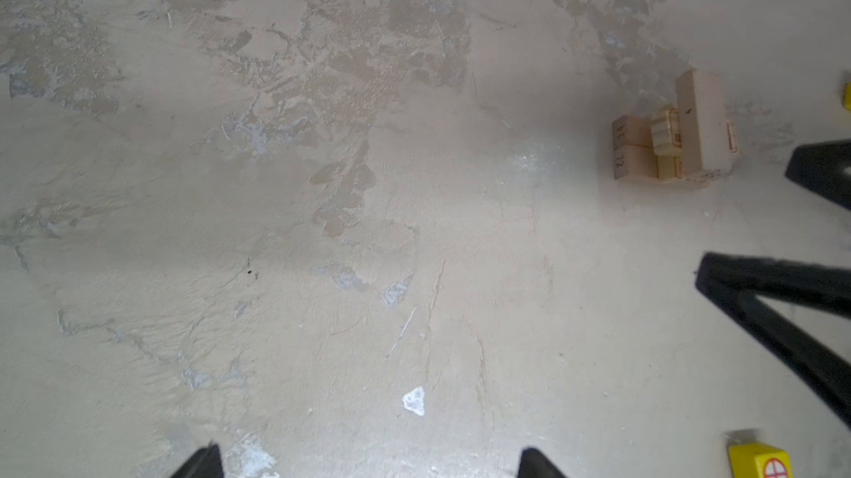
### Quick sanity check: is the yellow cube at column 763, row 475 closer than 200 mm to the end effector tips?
nope

